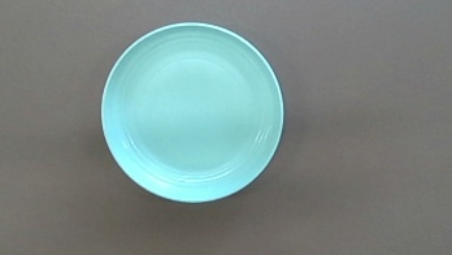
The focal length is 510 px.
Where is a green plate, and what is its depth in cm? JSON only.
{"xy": [192, 113], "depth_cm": 56.8}
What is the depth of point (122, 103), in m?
0.560
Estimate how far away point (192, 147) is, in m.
0.574
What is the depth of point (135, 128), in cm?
56.9
